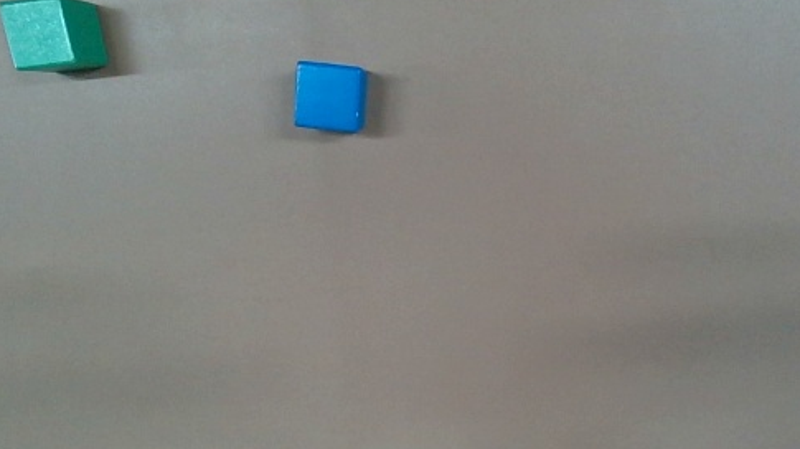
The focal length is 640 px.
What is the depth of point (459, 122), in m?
0.540
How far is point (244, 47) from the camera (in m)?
0.527
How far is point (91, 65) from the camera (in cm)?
51.1
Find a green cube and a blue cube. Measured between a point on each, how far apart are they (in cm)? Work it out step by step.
Green cube: at (53, 32), depth ≈ 48.0 cm
Blue cube: at (332, 98), depth ≈ 49.0 cm
Offset across the image ≈ 21.6 cm
Depth offset = 49.0 - 48.0 = 1.0 cm
Distance = √(offset across the image² + depth offset²) = √(21.6² + 1.0²) = 21.6 cm
